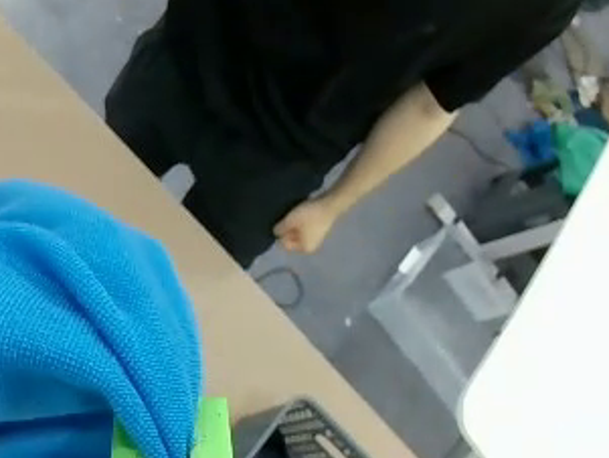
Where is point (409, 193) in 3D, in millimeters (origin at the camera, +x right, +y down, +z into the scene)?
(341, -116, 2369)

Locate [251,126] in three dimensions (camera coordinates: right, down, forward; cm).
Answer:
(-6.5, -13.1, 93.9)

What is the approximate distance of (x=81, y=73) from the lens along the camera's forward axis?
185.0 cm

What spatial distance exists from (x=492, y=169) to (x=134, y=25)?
1376mm

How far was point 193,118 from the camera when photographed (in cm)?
99.9

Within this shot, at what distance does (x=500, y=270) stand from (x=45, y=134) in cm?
188.2

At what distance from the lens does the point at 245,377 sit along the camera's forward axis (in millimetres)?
886

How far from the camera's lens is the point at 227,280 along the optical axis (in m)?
0.914

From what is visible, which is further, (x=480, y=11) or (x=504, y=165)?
(x=504, y=165)

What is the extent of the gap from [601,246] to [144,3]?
1392 millimetres

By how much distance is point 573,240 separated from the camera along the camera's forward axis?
133.8cm

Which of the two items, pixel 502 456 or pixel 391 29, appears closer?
pixel 391 29

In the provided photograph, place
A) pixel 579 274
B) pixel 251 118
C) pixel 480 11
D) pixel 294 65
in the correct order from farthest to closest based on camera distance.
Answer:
pixel 579 274, pixel 251 118, pixel 294 65, pixel 480 11

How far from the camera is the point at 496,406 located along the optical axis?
3.642 feet

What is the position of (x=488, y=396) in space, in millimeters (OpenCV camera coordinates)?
(291, 253, 1108)

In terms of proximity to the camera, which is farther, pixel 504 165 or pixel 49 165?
pixel 504 165

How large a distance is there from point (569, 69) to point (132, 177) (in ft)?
8.900

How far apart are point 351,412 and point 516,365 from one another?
13.90 inches

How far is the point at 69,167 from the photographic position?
846 mm

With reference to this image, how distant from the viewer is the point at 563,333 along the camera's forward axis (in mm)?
1250

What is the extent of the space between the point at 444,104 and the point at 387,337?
4.641 ft

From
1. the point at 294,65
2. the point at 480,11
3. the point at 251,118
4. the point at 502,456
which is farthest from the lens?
the point at 502,456

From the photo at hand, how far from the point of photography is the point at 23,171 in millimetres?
813
